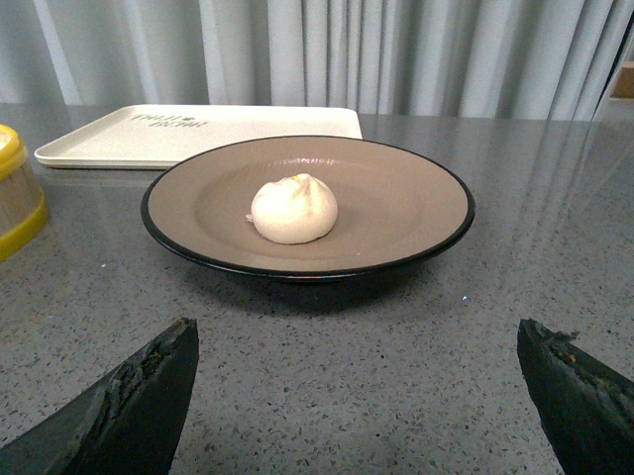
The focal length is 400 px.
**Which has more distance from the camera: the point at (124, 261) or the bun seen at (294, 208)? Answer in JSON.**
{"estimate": "point at (124, 261)"}

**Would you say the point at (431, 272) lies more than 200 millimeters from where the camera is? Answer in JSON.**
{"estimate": true}

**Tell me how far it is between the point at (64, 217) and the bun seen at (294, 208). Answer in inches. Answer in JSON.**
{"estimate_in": 9.2}

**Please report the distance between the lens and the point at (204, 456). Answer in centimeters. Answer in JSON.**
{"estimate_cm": 16.3}

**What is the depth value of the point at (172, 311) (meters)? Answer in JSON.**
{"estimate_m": 0.241}

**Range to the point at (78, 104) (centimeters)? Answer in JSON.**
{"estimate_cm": 72.2}

